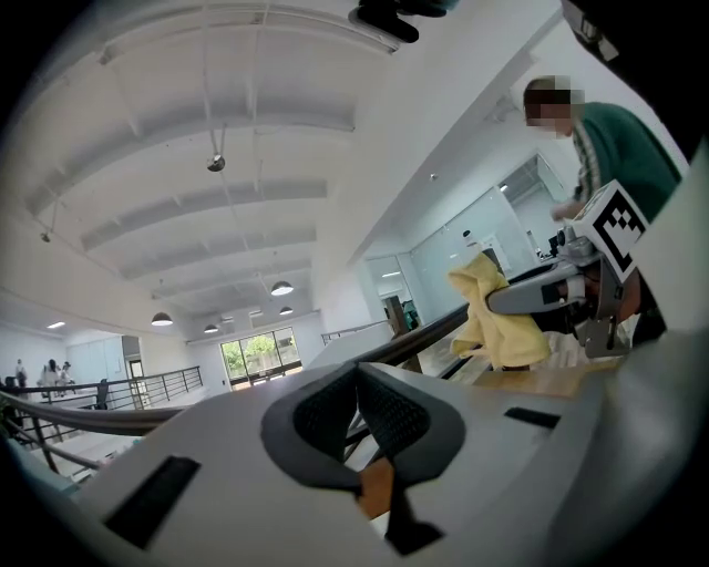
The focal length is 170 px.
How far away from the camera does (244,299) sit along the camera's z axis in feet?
17.62

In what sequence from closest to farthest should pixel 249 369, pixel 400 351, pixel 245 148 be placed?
pixel 400 351 → pixel 245 148 → pixel 249 369

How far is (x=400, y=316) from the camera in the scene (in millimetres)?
2188

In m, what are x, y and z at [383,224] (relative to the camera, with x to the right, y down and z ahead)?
(0.364, -0.761, 2.080)

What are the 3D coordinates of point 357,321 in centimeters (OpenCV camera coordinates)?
(3.5, 88.5, 374.3)

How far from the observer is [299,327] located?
19.550ft

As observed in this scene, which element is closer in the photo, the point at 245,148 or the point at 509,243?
the point at 245,148

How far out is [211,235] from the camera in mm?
2796

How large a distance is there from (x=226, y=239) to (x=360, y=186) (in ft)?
10.39

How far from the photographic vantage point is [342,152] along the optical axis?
222.2 cm

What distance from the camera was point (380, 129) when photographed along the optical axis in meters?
1.46

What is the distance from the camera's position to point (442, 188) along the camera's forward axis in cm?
287.6

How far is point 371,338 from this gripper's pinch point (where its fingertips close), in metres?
2.12

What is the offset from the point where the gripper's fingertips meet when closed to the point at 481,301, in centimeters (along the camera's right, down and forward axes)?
(14.1, -3.1, 6.1)

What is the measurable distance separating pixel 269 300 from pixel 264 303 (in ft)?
0.77

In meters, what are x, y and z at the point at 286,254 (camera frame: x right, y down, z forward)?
(-1.931, -0.804, 4.427)

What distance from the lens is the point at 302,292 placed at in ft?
20.43

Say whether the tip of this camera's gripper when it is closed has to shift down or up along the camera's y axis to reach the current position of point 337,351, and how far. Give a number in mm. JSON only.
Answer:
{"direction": "down", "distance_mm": 771}

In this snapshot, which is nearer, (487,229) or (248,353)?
(487,229)

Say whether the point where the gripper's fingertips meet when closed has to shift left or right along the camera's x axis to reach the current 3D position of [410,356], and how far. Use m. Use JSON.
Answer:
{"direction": "right", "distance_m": 0.185}

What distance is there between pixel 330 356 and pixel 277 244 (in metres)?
3.11

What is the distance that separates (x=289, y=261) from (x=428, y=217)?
4.03 metres

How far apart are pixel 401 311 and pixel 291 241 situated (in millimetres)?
3164

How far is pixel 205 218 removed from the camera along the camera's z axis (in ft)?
7.81

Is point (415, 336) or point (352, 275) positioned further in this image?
point (352, 275)

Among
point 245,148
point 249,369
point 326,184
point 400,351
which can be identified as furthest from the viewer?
point 249,369

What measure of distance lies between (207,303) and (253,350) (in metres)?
2.32
